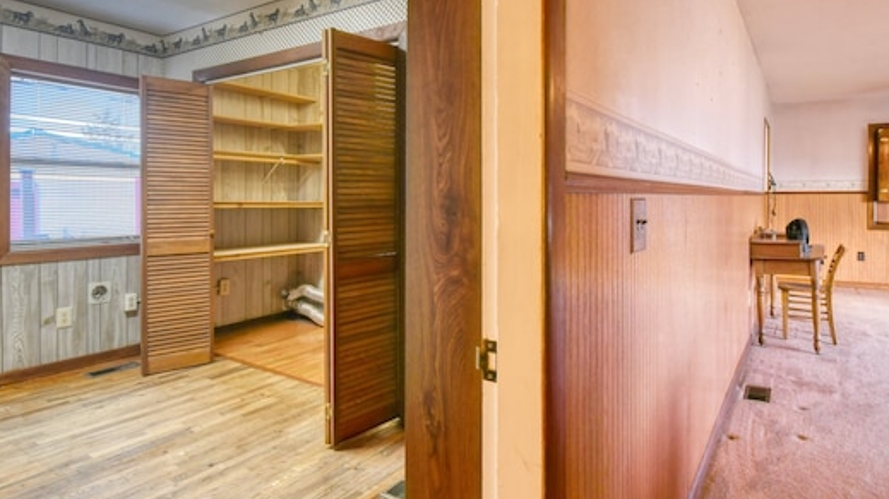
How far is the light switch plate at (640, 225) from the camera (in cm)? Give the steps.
Endpoints: (639, 197), (639, 252)
True span ≈ 13.8 cm
Span in pixels = 252 - 197 = 55 px
Focal length ≈ 490 px
Depth = focal length * true span / span in pixels = 490 * 13.8 / 55 = 122.9 cm
